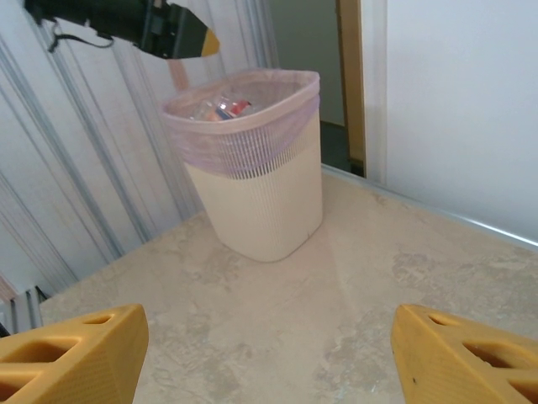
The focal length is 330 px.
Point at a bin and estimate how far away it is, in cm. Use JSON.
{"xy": [253, 164], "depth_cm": 51.5}
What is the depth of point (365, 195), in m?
0.768
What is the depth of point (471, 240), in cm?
59.4
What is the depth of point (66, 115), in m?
0.660
